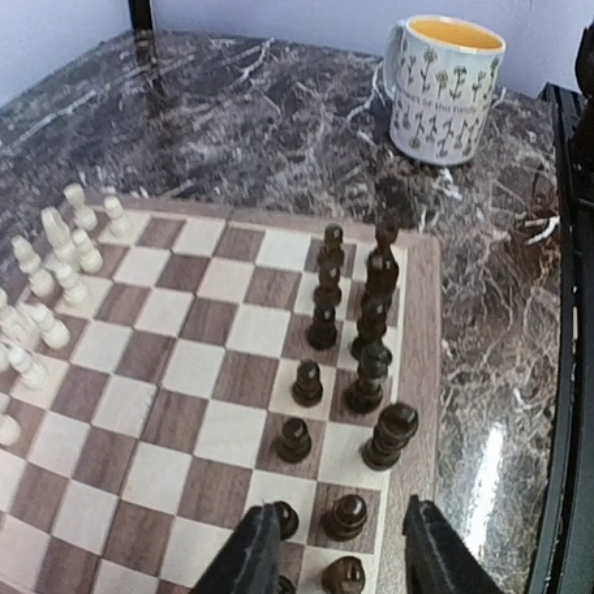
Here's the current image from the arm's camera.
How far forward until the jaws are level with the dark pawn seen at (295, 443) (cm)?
about 7.7 cm
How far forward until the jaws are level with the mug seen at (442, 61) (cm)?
about 29.5 cm
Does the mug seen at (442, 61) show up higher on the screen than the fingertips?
yes
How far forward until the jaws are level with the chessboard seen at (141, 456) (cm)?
about 7.8 cm
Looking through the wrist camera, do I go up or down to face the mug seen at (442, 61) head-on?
up
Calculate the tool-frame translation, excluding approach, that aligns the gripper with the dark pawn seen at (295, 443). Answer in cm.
left 1.9 cm, then down 4.8 cm
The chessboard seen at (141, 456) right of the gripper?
no
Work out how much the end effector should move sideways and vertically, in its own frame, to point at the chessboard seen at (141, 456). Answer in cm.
left 9.4 cm, then down 6.5 cm
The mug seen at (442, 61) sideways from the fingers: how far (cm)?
right 8.2 cm
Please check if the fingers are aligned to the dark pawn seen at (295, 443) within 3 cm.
no
